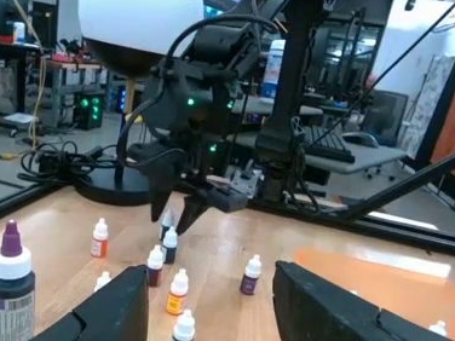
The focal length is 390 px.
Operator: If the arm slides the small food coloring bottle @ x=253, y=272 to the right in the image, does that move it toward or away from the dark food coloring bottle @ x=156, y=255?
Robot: Away from
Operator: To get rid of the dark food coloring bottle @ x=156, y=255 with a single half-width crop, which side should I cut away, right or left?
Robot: Left
